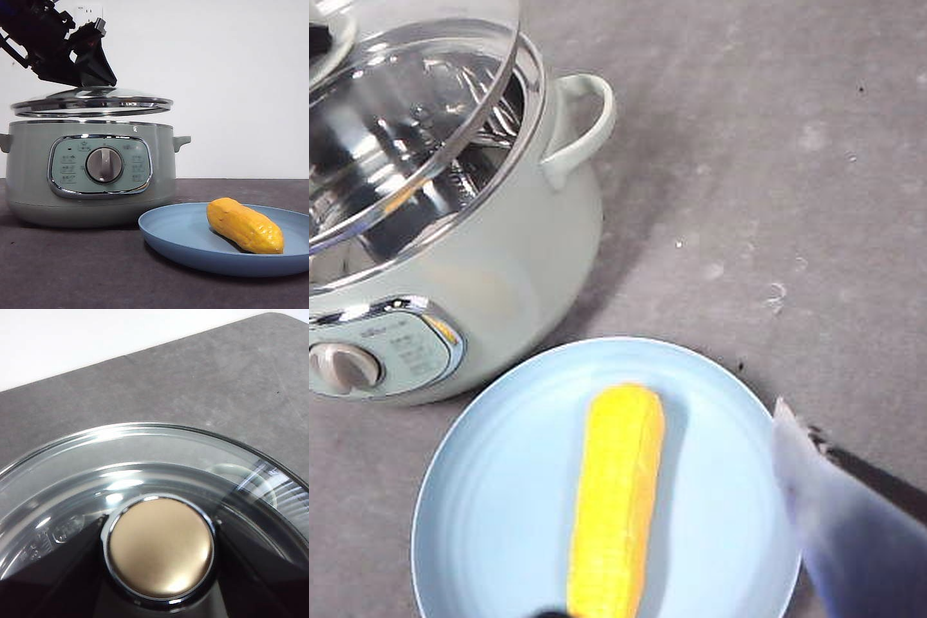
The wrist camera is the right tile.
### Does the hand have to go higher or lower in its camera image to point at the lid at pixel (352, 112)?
up

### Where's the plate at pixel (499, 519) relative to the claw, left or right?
left

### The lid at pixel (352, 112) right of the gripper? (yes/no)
no

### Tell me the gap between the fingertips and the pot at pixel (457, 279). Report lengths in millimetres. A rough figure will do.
231 millimetres

